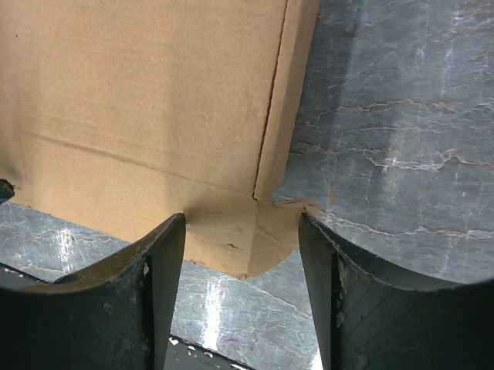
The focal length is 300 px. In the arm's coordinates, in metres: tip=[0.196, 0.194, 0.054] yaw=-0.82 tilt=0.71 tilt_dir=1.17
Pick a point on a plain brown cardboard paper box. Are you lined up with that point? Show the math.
Plain brown cardboard paper box: pixel (148, 109)
Where the gripper would land if lowered vertically: (241, 222)
Offset right in the image ≈ -0.042 m
Offset up in the image ≈ 0.054 m
Image right, in the arm's axes = (cos(yaw), sin(yaw)) = (cos(-0.82), sin(-0.82)) = (0.682, -0.731)
Image up, in the arm's axes = (-sin(yaw), cos(yaw)) = (0.731, 0.682)
Move = offset right * image right + offset up * image up = -0.042 * (0.682, -0.731) + 0.054 * (0.731, 0.682) = (0.011, 0.068) m
New position = tip + move = (0.196, 0.194) + (0.011, 0.068) = (0.207, 0.262) m
Length of the move = sqrt(0.011^2 + 0.068^2) = 0.069 m
Lined up (within 0.02 m)? 0.069 >= 0.02, so no
